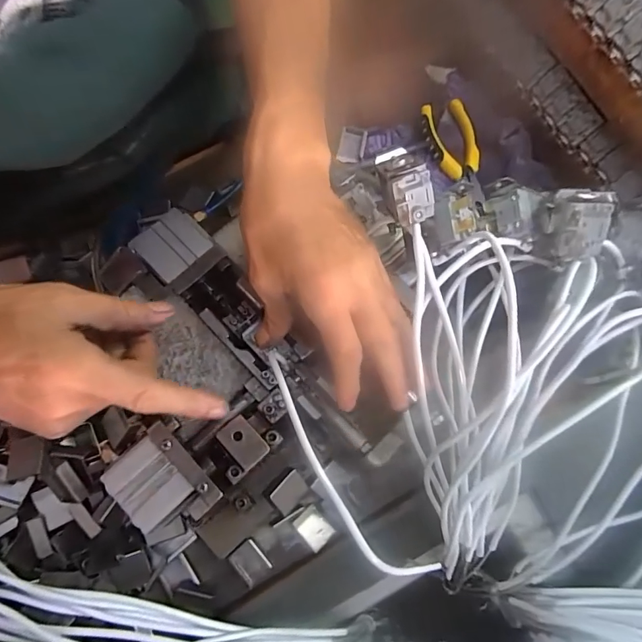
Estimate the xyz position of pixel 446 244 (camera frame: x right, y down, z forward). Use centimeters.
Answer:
(8.2, -4.9, 29.7)

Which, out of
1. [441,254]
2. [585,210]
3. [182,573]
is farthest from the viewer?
[182,573]

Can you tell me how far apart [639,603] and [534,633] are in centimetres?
8.1

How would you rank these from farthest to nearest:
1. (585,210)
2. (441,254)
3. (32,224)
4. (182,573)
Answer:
(32,224) > (182,573) > (441,254) > (585,210)

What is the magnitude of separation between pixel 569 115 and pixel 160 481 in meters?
0.47

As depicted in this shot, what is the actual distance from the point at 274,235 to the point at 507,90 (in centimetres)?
44.3

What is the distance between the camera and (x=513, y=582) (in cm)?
34.3

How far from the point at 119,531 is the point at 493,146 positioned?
19.32 inches

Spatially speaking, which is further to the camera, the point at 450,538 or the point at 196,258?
the point at 196,258

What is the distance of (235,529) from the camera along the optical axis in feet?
1.15

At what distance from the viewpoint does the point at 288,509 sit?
36.3cm

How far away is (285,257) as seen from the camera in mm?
259

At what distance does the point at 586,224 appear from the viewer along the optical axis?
0.26 meters

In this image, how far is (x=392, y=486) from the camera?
0.36 m

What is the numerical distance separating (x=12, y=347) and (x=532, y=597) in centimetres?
39.6

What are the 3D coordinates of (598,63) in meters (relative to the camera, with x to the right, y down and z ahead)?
(0.223, -0.206, 0.379)

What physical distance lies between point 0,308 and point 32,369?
0.133 feet

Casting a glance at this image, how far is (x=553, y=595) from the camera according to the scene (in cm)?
32.4

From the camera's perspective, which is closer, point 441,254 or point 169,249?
point 441,254

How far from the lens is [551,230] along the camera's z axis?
313 millimetres

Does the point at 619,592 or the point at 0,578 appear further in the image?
the point at 619,592

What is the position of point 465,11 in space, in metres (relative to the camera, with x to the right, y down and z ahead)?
(0.140, -0.300, 0.461)

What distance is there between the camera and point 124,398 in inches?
8.37
